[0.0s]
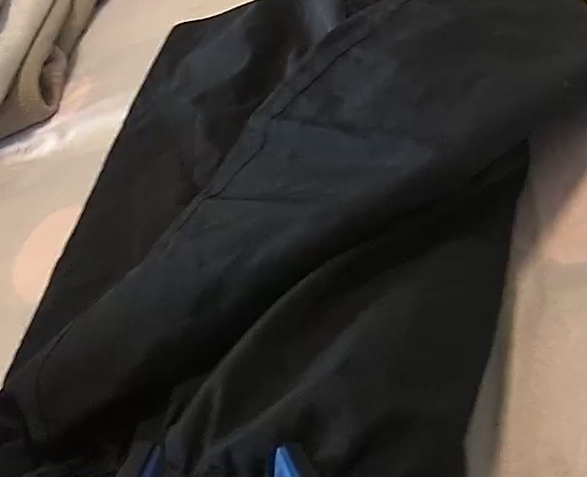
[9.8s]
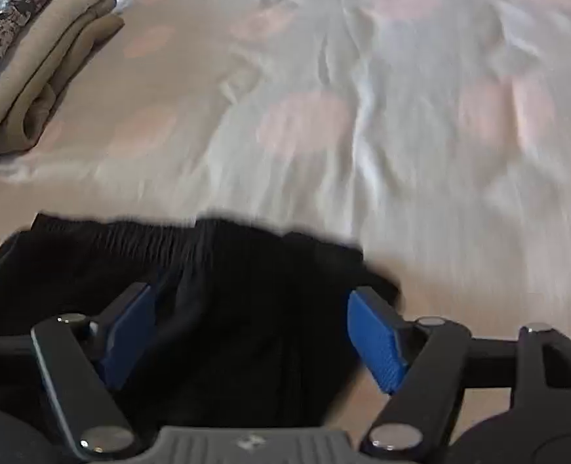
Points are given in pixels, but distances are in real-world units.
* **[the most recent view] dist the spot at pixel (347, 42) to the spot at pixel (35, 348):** 38.7 cm.
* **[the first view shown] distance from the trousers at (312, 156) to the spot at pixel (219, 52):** 16.8 cm.
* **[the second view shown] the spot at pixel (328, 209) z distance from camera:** 29.8 cm.
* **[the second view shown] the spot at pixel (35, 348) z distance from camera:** 8.1 cm.
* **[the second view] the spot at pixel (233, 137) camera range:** 37.0 cm.
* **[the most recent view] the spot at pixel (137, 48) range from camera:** 53.4 cm.
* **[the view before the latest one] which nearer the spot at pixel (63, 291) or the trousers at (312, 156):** The trousers at (312, 156).
